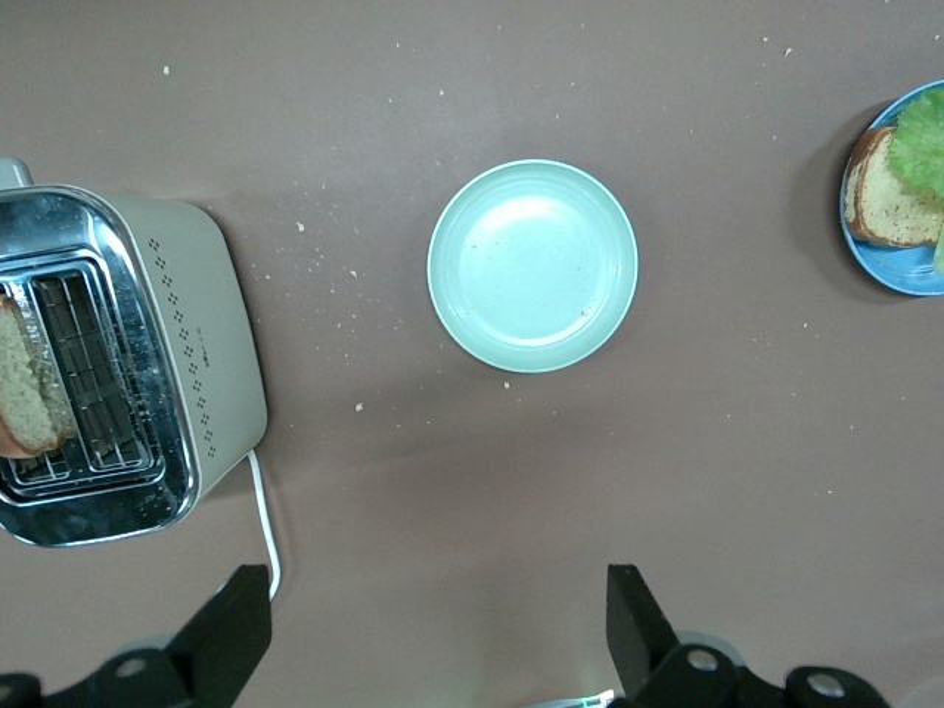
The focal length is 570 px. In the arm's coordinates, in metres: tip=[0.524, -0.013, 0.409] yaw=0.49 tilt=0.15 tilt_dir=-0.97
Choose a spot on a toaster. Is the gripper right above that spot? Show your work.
Toaster: at (123, 283)
Where the gripper would land: (458, 328)
Offset right in the image: about -0.219 m
Offset up in the image: about 0.066 m
Image right, in the arm's axes = (cos(yaw), sin(yaw)) = (cos(0.49), sin(0.49)) = (0.882, 0.471)
Image up, in the arm's axes = (-sin(yaw), cos(yaw)) = (-0.471, 0.882)
Move = offset right * image right + offset up * image up = -0.219 * (0.882, 0.471) + 0.066 * (-0.471, 0.882) = (-0.224, -0.045) m
Target = tip + move = (0.524, -0.013) + (-0.224, -0.045) = (0.300, -0.058) m
Length of the move = sqrt((-0.224)^2 + (-0.045)^2) = 0.228 m
Lined up (within 0.02 m)? 0.228 >= 0.02, so no
